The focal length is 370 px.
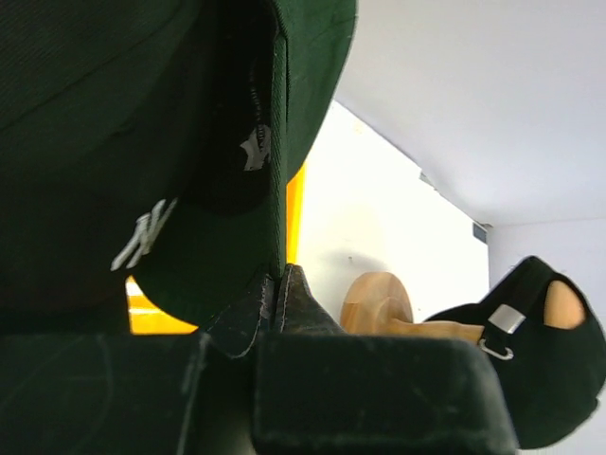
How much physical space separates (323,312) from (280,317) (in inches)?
0.46

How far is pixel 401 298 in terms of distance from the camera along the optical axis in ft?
1.644

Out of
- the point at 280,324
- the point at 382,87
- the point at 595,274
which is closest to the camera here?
the point at 280,324

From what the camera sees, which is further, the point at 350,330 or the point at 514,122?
the point at 514,122

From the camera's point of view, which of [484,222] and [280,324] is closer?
[280,324]

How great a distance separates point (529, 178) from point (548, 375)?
45.6cm

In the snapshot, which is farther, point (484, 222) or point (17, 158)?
point (484, 222)

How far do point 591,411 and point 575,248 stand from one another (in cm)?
65.4

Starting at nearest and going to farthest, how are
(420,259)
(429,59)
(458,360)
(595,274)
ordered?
(458,360) < (429,59) < (420,259) < (595,274)

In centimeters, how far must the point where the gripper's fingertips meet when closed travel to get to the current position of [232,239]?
3.5

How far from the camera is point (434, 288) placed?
644 mm

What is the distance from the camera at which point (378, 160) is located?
21.29 inches

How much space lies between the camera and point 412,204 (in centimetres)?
61.4

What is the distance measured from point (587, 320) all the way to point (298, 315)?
1.136 feet

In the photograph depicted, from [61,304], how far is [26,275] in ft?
0.079

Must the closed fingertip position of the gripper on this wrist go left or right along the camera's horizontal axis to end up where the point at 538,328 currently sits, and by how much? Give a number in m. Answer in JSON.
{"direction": "right", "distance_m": 0.212}

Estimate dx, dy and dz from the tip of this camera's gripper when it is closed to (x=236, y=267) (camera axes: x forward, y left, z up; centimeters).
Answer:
(2.1, 2.2, 0.0)

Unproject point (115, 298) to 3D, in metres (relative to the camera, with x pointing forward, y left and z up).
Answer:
(0.160, 0.078, -0.029)

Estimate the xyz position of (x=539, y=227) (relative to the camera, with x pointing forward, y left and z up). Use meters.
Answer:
(0.897, -0.593, 0.008)

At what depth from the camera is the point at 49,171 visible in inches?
3.92

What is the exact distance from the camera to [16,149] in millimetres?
90

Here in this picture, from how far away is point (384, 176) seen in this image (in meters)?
0.551

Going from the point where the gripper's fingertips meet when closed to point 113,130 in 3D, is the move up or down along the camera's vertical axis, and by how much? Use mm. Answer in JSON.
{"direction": "up", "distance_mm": 47}

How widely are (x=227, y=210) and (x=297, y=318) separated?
3.66 inches

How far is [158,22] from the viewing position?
109mm

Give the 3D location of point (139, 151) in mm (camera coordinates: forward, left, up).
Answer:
(125, 53, 27)

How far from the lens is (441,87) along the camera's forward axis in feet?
1.442
